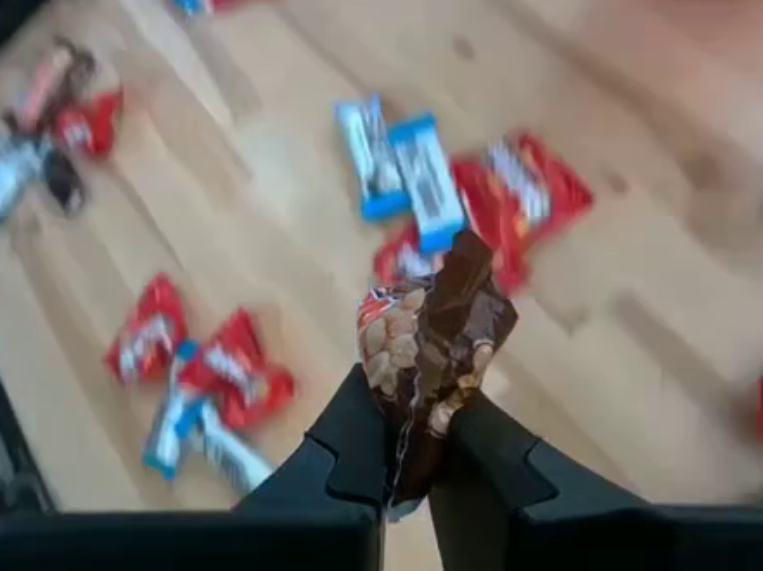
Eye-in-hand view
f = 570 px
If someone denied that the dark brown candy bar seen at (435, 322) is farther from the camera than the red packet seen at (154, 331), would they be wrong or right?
Right

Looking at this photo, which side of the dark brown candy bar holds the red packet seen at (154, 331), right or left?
Left

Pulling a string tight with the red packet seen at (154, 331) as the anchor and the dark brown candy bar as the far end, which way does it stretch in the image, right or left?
Right

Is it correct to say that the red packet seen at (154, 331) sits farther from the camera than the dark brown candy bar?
Yes

